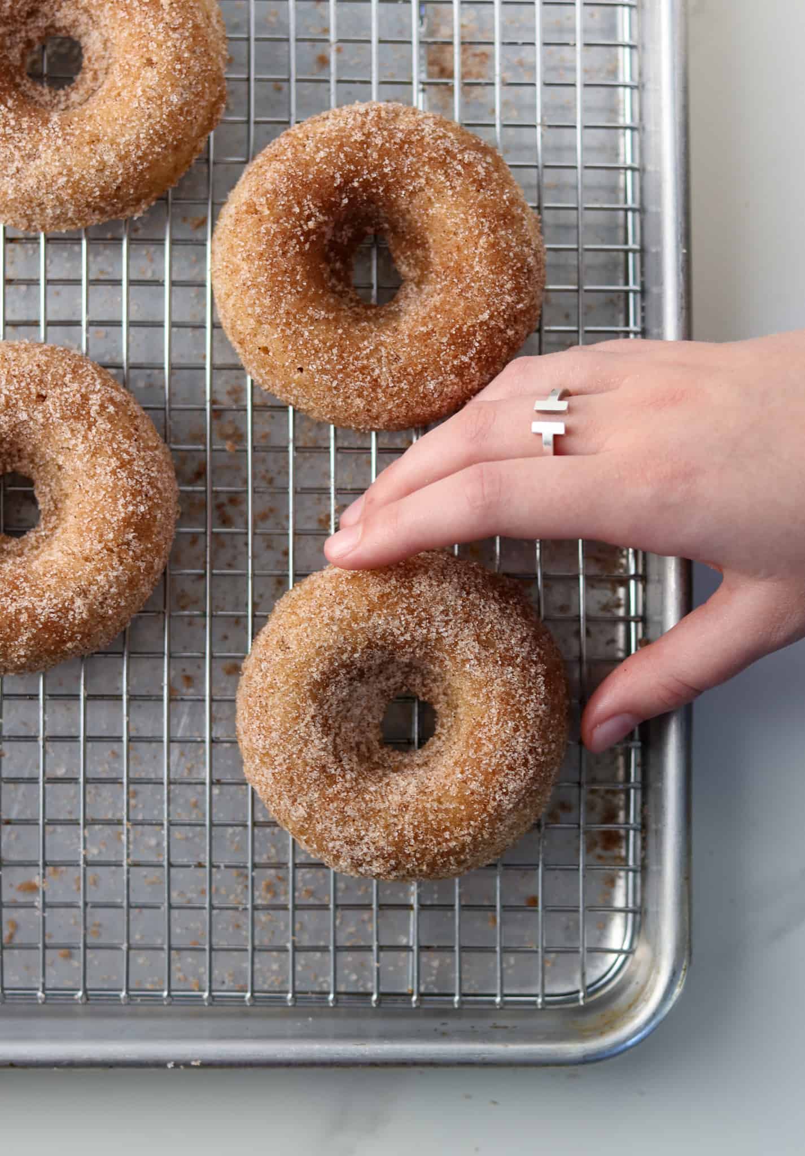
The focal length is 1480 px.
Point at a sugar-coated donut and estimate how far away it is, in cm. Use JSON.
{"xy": [428, 246], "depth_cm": 37.5}
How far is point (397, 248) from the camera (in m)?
0.383
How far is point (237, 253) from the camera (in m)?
0.369
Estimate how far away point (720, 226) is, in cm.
40.1
